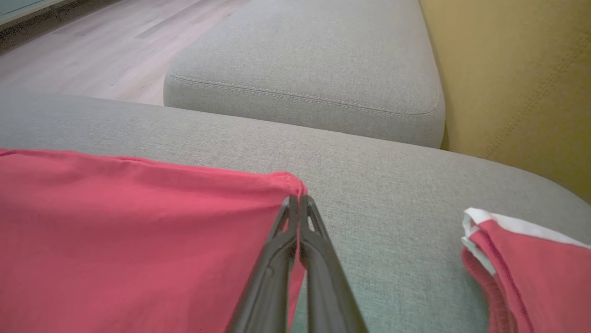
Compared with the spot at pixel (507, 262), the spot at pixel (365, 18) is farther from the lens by 0.42 meters.
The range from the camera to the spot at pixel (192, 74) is 0.41 meters.
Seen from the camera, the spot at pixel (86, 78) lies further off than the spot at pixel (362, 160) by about 0.84 meters.
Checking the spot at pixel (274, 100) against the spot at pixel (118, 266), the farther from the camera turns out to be the spot at pixel (274, 100).
